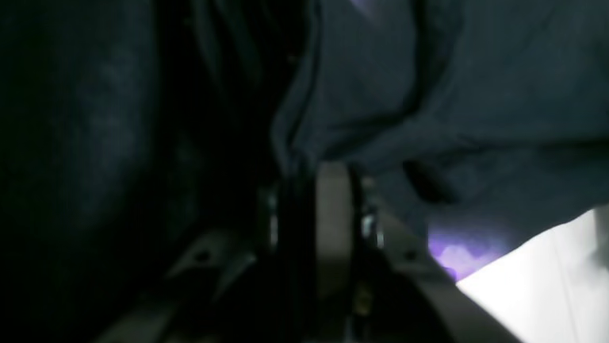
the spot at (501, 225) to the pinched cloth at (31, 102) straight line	20 centimeters
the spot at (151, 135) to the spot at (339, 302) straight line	7 centimeters
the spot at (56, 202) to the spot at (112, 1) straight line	5 centimeters
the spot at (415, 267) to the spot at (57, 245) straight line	9 centimeters
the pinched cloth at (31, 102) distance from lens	11 centimeters
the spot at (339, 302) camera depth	10 centimeters
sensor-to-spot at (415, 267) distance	8 centimeters
